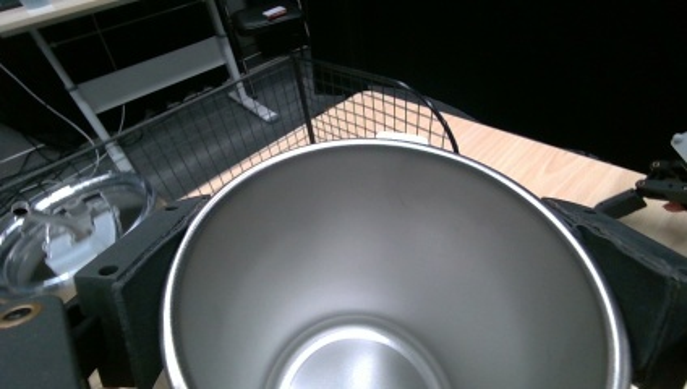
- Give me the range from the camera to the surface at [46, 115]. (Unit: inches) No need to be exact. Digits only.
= 67
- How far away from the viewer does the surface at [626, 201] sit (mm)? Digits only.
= 336
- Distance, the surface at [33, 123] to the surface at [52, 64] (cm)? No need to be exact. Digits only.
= 43
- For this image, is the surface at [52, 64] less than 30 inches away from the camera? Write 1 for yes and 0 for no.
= 0
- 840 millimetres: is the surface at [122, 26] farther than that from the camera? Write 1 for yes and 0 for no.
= 1
